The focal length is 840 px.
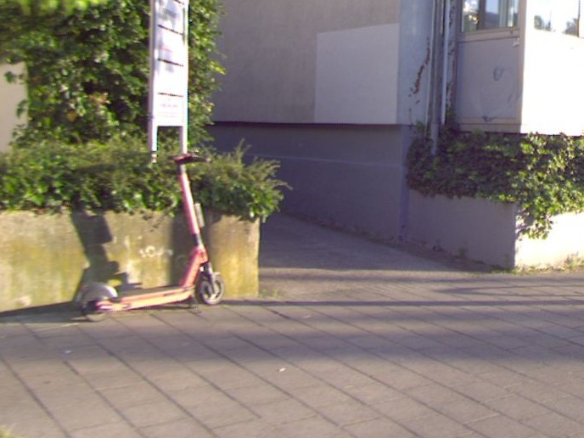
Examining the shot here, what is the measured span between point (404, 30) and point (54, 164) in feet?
17.3

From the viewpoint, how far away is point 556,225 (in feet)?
30.5

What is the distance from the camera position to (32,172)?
6552 millimetres

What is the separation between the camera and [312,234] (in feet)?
35.5

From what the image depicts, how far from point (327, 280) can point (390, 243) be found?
2300 millimetres

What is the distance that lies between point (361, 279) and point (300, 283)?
2.04ft

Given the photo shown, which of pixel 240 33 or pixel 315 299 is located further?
pixel 240 33

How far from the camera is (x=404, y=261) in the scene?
9258mm

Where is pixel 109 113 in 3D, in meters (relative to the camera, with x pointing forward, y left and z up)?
(9.63, 1.92, 1.12)

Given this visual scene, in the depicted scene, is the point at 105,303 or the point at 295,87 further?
the point at 295,87

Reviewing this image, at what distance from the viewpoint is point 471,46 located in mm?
10627

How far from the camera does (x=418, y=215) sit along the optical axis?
415 inches

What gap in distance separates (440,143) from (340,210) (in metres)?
1.82

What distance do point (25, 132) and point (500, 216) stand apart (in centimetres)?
488

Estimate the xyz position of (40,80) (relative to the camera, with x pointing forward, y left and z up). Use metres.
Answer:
(8.41, 2.30, 1.26)

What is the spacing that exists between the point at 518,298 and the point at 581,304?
22.3 inches

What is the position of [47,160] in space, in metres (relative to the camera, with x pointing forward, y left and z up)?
(6.72, 1.78, 0.42)

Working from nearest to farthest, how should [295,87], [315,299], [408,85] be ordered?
1. [315,299]
2. [408,85]
3. [295,87]

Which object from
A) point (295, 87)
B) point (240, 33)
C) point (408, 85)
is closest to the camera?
point (408, 85)

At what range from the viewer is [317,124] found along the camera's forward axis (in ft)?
40.9

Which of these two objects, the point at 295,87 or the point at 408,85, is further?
the point at 295,87

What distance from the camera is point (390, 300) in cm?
725

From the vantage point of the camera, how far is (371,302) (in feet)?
23.7
